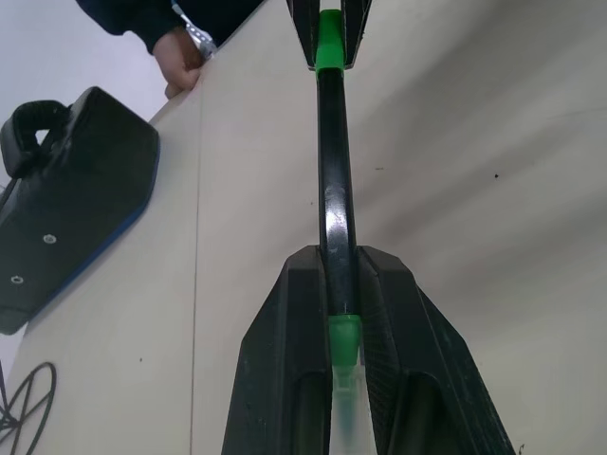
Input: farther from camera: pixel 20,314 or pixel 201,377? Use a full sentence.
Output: Of pixel 20,314 and pixel 201,377, the more remote from the camera is pixel 20,314.
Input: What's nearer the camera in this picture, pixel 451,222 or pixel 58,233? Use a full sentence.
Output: Between pixel 451,222 and pixel 58,233, the one closer to the camera is pixel 451,222.
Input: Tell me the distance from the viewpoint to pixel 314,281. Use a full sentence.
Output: Measured from the camera, pixel 314,281 is 7.7 centimetres away.
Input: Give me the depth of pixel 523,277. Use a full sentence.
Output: Measured from the camera, pixel 523,277 is 14.8 centimetres away.
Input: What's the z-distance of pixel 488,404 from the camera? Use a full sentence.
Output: The depth of pixel 488,404 is 5.8 centimetres.
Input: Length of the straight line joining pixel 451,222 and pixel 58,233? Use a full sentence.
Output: Measured in 3D, the distance from pixel 451,222 to pixel 58,233 is 48.0 centimetres.
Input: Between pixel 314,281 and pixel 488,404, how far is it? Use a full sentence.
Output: Taking depth into account, pixel 488,404 and pixel 314,281 are 3.7 centimetres apart.
